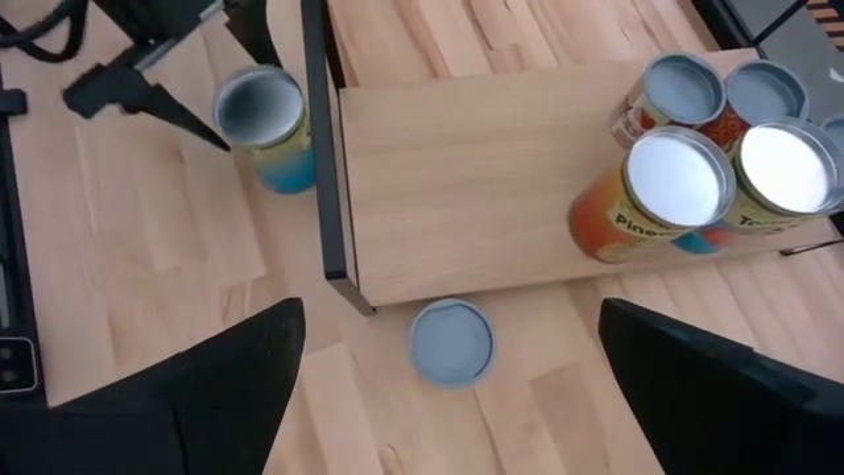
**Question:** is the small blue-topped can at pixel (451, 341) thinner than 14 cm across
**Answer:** Yes.

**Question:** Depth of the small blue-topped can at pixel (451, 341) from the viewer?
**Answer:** 32.4 cm.

